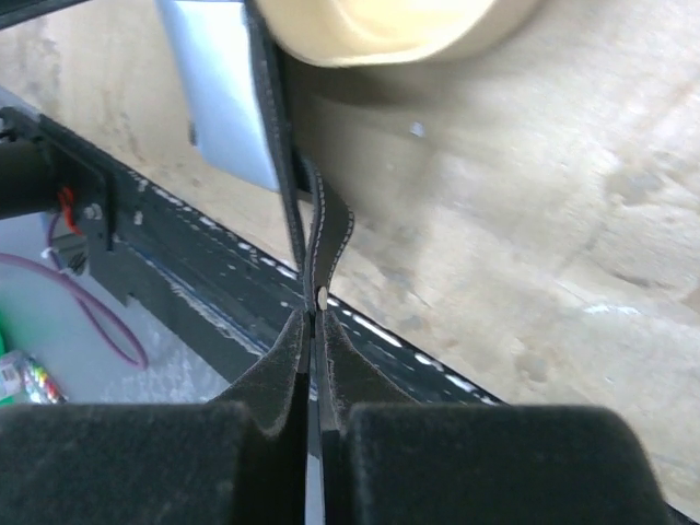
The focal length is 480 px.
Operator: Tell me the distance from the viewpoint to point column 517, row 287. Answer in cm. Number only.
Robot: 19.2
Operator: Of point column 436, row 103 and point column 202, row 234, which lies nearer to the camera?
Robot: point column 436, row 103
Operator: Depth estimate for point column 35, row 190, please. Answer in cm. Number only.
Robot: 37.9
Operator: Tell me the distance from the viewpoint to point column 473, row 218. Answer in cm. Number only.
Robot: 19.5
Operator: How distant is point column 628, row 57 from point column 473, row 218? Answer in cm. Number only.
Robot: 7.2
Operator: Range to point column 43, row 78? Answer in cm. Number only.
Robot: 39.2
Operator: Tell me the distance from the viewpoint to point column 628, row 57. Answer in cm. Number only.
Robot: 14.9
